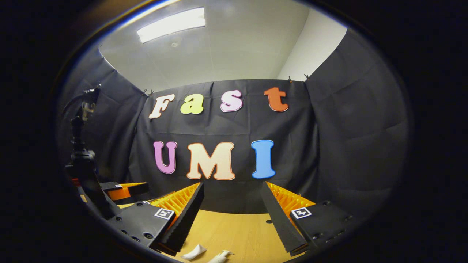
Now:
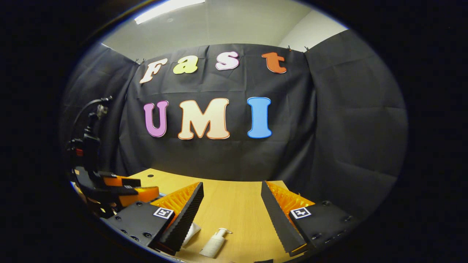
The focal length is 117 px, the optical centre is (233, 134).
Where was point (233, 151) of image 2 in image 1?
[238, 190]
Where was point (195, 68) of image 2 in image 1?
[201, 108]
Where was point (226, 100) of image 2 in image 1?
[232, 145]
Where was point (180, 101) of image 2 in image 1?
[188, 143]
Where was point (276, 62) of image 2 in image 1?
[278, 98]
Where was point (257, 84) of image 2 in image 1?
[260, 125]
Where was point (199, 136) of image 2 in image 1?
[207, 177]
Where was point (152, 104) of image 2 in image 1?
[161, 143]
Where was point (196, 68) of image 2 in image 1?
[202, 108]
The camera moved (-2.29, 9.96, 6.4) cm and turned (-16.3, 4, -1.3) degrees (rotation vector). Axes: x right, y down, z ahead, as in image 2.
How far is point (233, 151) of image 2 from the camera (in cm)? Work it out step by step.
In image 1: (238, 190)
Lens distortion: too large to triangulate
Depth: about 78.2 cm
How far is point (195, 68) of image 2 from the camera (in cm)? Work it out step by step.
In image 1: (201, 108)
Lens distortion: too large to triangulate
Depth: about 78.0 cm
